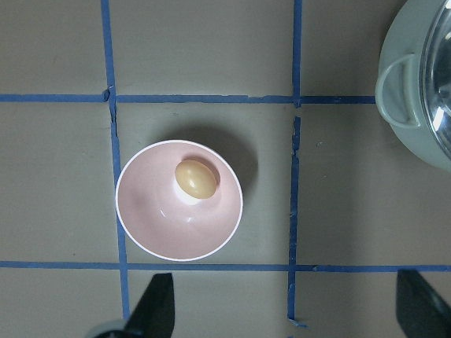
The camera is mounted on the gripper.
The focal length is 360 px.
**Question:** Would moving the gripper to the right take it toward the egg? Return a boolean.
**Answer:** false

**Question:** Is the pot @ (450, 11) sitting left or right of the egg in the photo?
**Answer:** right

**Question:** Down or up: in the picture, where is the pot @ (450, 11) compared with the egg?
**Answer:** up

